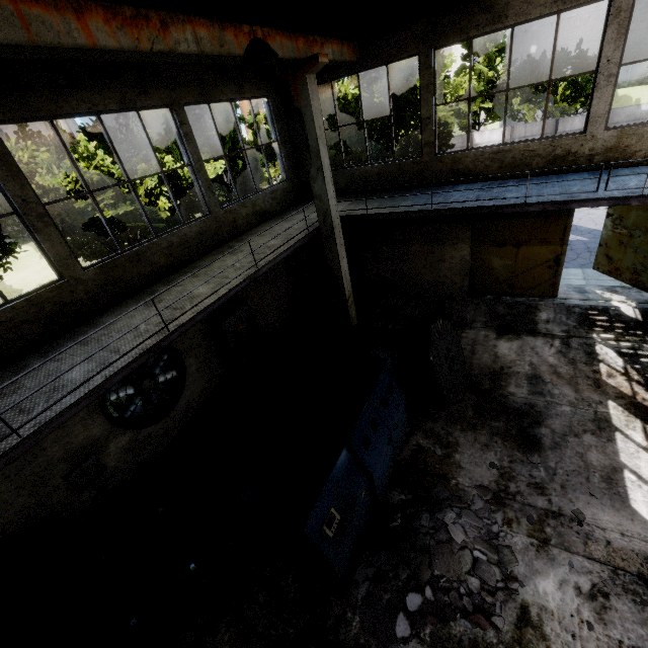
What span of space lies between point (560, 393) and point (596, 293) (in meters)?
5.65

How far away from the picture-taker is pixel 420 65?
9031 mm

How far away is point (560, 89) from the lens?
24641mm

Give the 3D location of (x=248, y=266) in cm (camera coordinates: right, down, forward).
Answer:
(-178, -135, 763)

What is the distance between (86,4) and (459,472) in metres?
9.17

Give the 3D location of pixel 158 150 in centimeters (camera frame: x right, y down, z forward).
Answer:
(-695, -729, 1360)

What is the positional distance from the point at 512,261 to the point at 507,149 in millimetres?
3597

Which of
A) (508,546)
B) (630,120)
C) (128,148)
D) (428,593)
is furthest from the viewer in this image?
(630,120)

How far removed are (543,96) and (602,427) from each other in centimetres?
2871

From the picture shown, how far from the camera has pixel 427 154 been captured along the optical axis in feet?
33.3

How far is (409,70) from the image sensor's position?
15766 millimetres

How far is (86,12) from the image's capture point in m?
3.70

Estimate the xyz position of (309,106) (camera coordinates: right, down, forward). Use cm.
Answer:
(-35, -518, 773)

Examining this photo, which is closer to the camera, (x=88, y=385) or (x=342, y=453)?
(x=88, y=385)

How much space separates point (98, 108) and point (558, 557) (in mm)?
11643

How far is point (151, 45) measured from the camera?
436cm

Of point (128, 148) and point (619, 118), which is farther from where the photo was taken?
point (619, 118)

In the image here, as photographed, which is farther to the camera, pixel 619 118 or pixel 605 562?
pixel 619 118

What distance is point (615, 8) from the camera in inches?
276

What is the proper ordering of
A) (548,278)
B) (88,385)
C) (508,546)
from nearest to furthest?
(88,385) < (508,546) < (548,278)

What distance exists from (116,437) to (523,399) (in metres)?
9.67

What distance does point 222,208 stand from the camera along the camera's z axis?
31.3 feet

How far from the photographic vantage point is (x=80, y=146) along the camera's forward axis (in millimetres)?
12258
